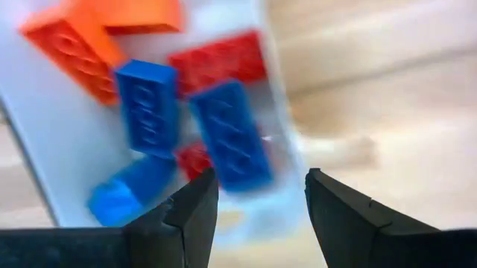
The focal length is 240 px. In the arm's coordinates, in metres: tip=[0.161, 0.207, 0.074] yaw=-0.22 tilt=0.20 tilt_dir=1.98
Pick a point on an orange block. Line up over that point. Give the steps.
Orange block: pixel (63, 29)
Spot straight below the gripper: (265, 154)
Offset right in the picture ≈ -0.112 m
Offset up in the picture ≈ 0.074 m
Picture right, in the arm's axes = (cos(yaw), sin(yaw)) = (cos(-0.22), sin(-0.22)) = (0.976, -0.218)
Picture up, in the arm's axes = (-sin(yaw), cos(yaw)) = (0.218, 0.976)
Move = offset right · picture right + offset up · picture up = -0.112 · (0.976, -0.218) + 0.074 · (0.218, 0.976) = (-0.093, 0.097) m
Goal = tip + move = (0.161, 0.207) + (-0.093, 0.097) = (0.068, 0.304) m
Distance to move = √((-0.093)² + 0.097²) = 0.134 m
Already lined up (within 0.02 m)? 0.134 ≥ 0.02, so no
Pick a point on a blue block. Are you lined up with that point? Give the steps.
Blue block: pixel (144, 78)
Spot straight below the gripper: (265, 154)
Offset right in the picture ≈ -0.072 m
Offset up in the picture ≈ 0.047 m
Picture right, in the arm's axes = (cos(yaw), sin(yaw)) = (cos(-0.22), sin(-0.22)) = (0.976, -0.218)
Picture up, in the arm's axes = (-sin(yaw), cos(yaw)) = (0.218, 0.976)
Move = offset right · picture right + offset up · picture up = -0.072 · (0.976, -0.218) + 0.047 · (0.218, 0.976) = (-0.060, 0.062) m
Goal = tip + move = (0.161, 0.207) + (-0.060, 0.062) = (0.101, 0.269) m
Distance to move = √((-0.060)² + 0.062²) = 0.086 m
Lined up (within 0.02 m)? 0.086 ≥ 0.02, so no
